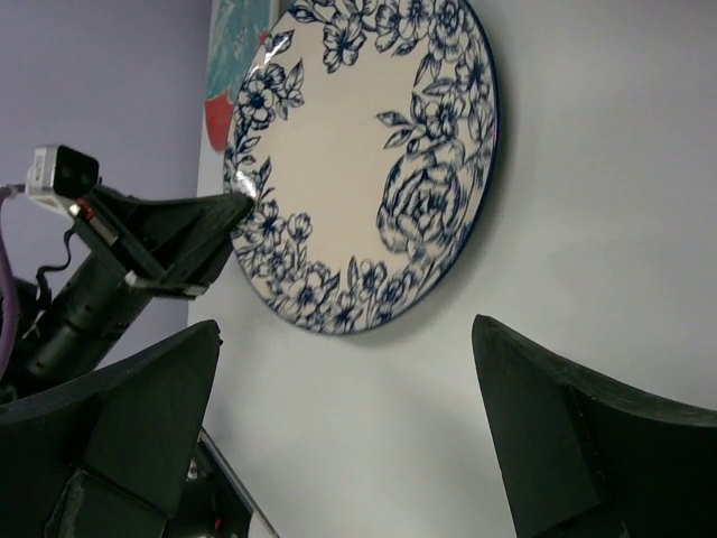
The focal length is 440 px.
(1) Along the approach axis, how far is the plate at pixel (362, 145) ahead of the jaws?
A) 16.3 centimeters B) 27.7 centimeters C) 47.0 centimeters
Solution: A
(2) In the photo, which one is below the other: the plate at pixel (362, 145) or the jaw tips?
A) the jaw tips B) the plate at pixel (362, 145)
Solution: A
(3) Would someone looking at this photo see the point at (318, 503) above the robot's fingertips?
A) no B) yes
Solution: A
